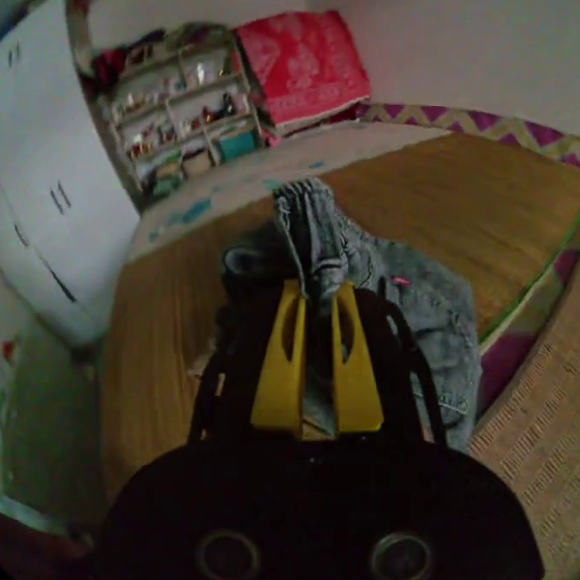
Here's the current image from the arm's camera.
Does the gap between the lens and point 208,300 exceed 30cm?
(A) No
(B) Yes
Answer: B
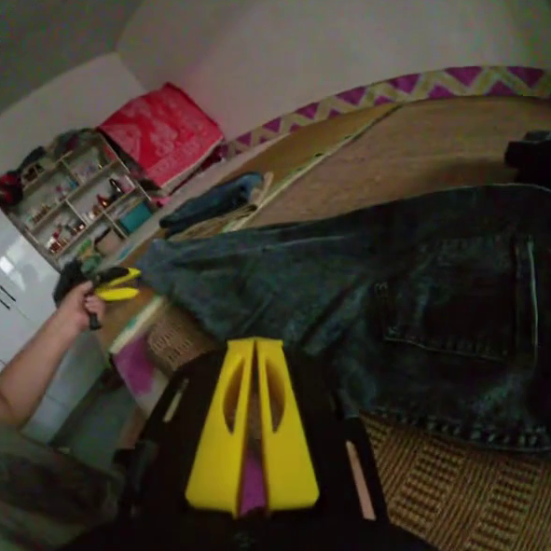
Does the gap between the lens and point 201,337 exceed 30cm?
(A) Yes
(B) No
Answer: A
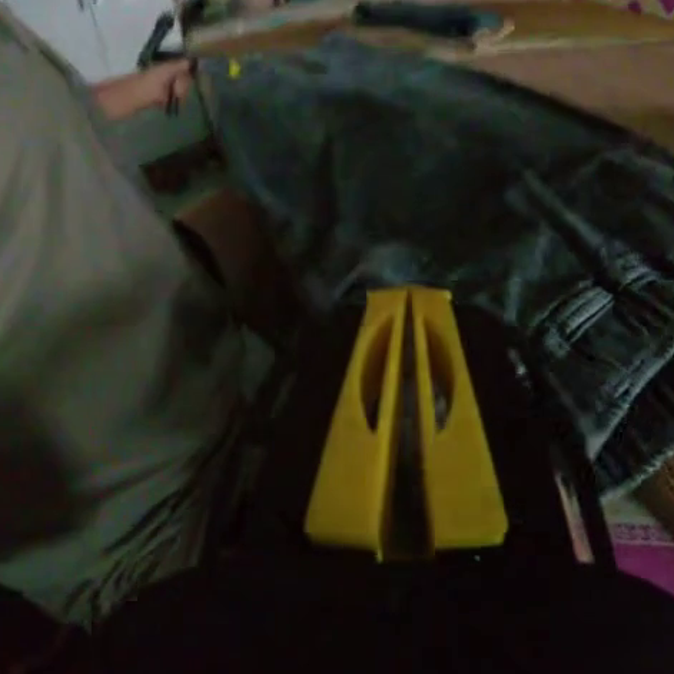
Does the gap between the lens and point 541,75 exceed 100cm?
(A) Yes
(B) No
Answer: B
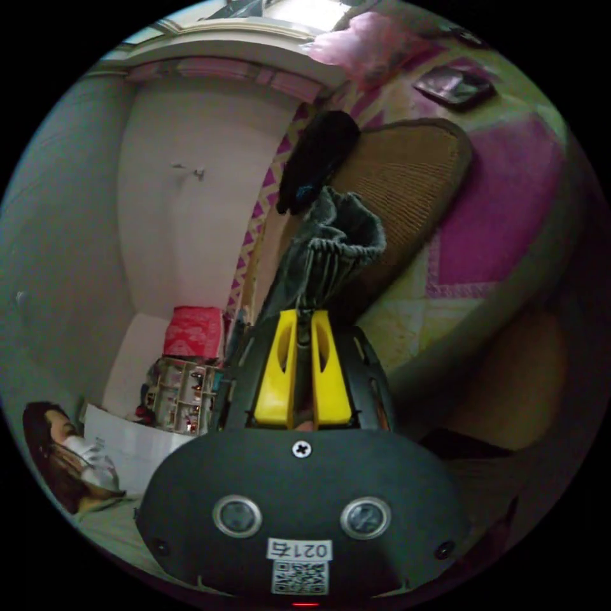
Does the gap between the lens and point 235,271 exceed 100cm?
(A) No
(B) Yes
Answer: B
